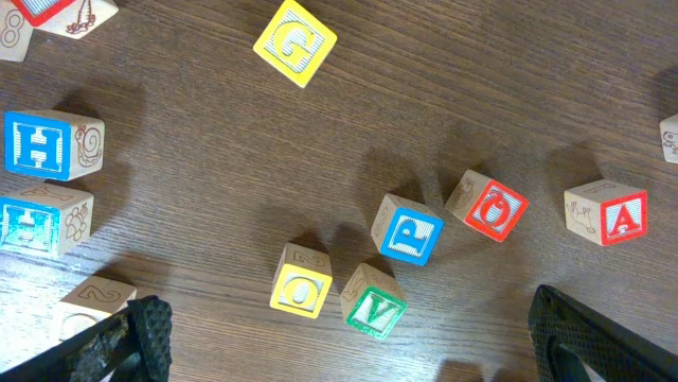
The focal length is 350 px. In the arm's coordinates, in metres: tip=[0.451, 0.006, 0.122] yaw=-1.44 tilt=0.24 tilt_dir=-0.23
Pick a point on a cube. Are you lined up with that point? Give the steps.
Cube: at (295, 42)
Where the gripper would land: (320, 198)
Error right in the image ≈ -0.014 m
Error up in the image ≈ 0.087 m
Image right, in the arm's axes = (cos(yaw), sin(yaw)) = (cos(-1.44), sin(-1.44)) = (0.130, -0.991)
Image up, in the arm's axes = (-sin(yaw), cos(yaw)) = (0.991, 0.130)
Move = error right × image right + error up × image up = -0.014 × (0.130, -0.991) + 0.087 × (0.991, 0.130) = (0.084, 0.025) m
New position = tip + move = (0.451, 0.006) + (0.084, 0.025) = (0.535, 0.031) m
Length of the move = √(0.084² + 0.025²) = 0.088 m
Lined up (within 0.02 m)? 0.088 ≥ 0.02, so no
